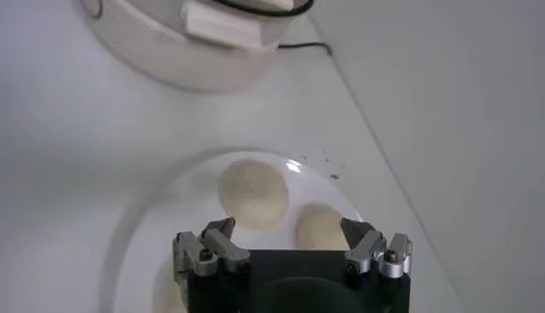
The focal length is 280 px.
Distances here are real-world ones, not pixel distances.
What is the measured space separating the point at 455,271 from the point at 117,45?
599mm

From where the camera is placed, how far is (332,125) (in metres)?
0.493

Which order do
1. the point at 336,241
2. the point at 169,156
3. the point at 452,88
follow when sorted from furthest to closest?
1. the point at 452,88
2. the point at 336,241
3. the point at 169,156

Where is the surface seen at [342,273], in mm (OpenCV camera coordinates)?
(36, 62, 149)

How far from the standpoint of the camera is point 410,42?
479 mm

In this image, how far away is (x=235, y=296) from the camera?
0.427 ft

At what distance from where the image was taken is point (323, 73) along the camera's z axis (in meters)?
0.550

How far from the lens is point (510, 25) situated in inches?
14.61

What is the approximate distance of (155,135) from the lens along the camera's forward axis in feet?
1.100

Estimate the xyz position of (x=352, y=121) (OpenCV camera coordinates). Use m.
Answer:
(0.146, -0.069, 0.525)

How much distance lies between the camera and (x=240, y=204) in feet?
1.108

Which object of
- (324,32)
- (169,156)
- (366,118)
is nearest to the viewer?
(169,156)

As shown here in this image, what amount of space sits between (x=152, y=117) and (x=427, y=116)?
1.396 feet

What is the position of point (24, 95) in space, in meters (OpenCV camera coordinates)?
(-0.265, -0.065, 0.291)

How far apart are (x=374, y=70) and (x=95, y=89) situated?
0.468 meters

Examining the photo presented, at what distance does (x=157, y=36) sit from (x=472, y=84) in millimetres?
435

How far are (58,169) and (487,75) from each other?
21.55 inches

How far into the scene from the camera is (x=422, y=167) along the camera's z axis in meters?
0.480

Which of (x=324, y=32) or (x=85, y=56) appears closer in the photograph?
(x=85, y=56)

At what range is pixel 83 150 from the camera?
11.48 inches

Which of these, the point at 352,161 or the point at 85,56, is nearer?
the point at 85,56

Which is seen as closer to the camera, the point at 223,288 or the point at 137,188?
the point at 223,288

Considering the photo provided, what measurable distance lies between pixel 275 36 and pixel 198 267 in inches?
10.73
